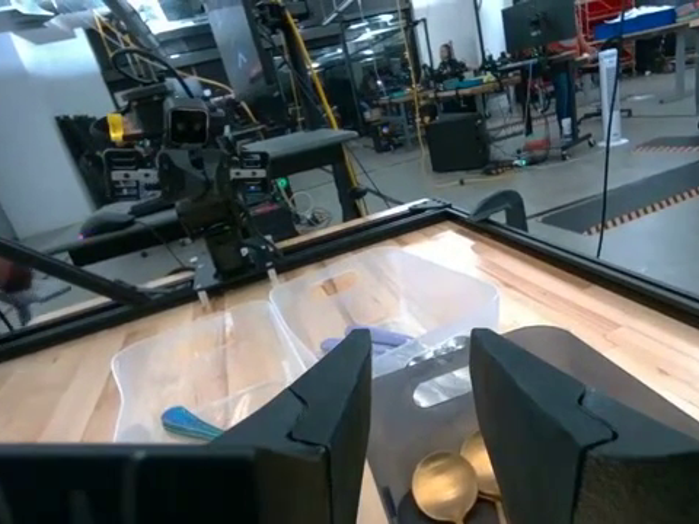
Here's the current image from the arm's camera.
Estimate depth: the spot at (24, 364). Don't use digits. sixty-six centimetres
Estimate the true distance between the spot at (233, 437) and the spot at (673, 217). Don't use digits. two hundred ninety-nine centimetres
Find which of the spot at (452, 72) and the spot at (660, 259) lies farther from the camera. the spot at (452, 72)
